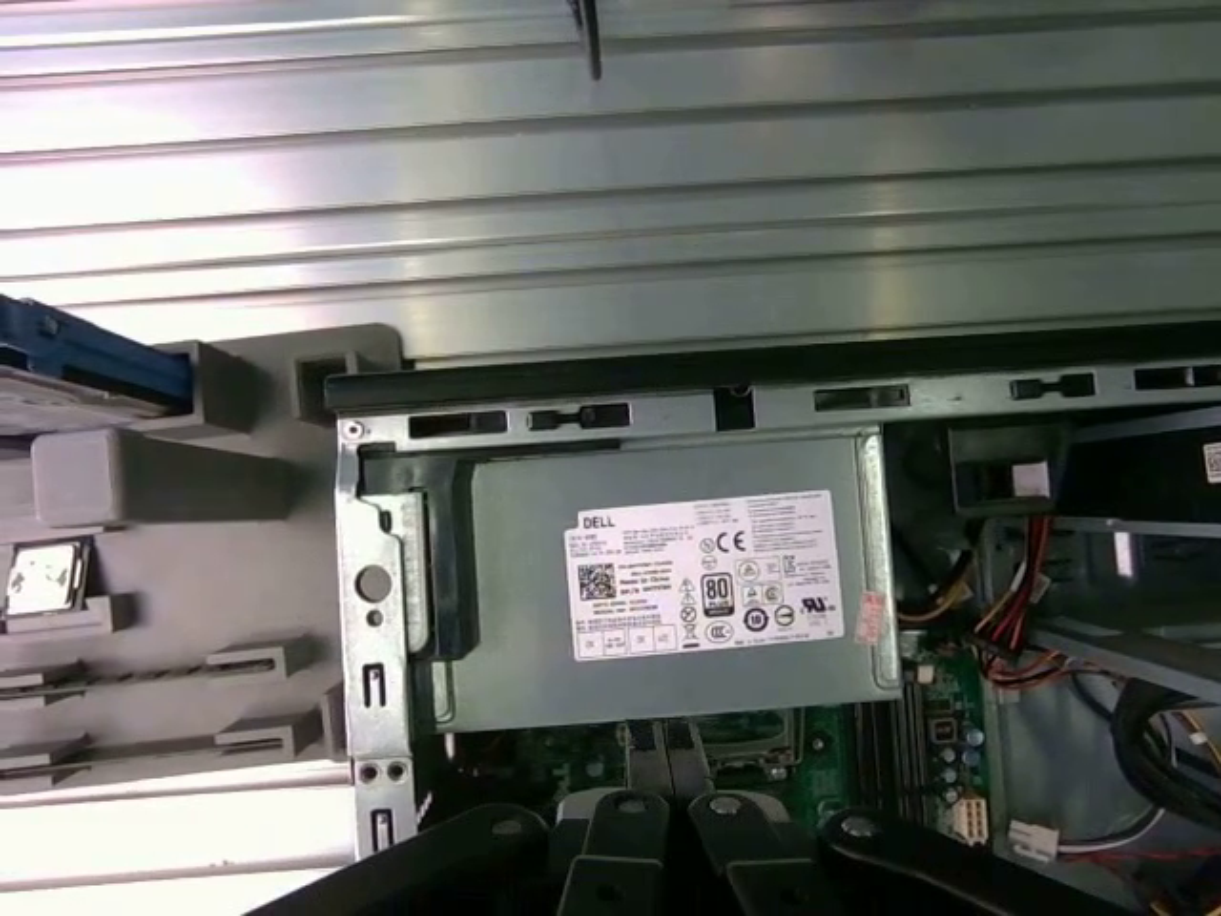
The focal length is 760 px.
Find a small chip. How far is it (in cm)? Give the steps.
Location: (44, 582)
Opposite edges: (44, 542), (53, 613)
Size in pixels = sqrt((53 - 44)^2 + (613 - 542)^2) = 72 px
Real size ≈ 3.5 cm
Depth = focal length * real size / size in pixels = 760 * 3.5 / 72 = 36.9 cm
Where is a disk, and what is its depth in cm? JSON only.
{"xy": [75, 371], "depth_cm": 26.0}
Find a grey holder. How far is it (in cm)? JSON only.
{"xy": [193, 476], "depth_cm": 27.5}
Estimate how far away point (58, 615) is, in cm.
35.1
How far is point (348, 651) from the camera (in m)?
0.20
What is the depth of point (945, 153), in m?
0.38
